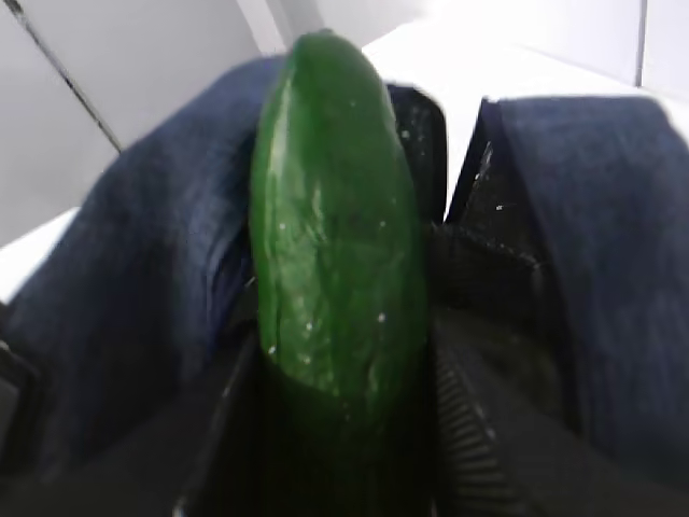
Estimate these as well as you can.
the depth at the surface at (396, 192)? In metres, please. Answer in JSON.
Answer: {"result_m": 0.097}
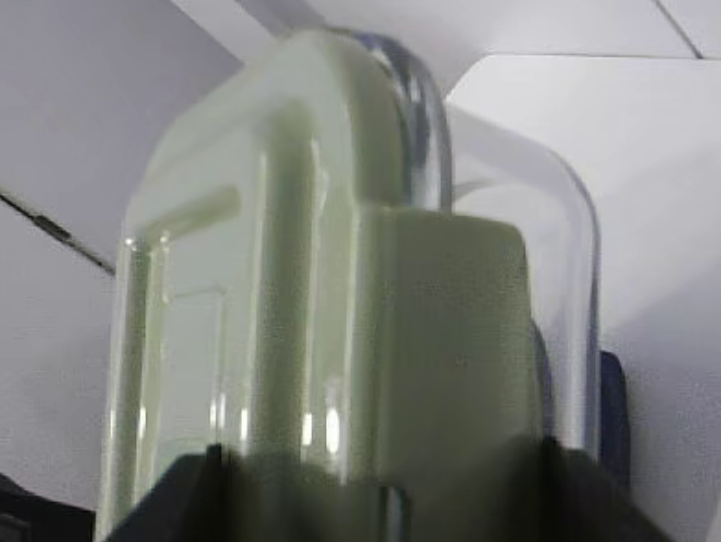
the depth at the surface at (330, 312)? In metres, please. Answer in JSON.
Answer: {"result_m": 0.109}
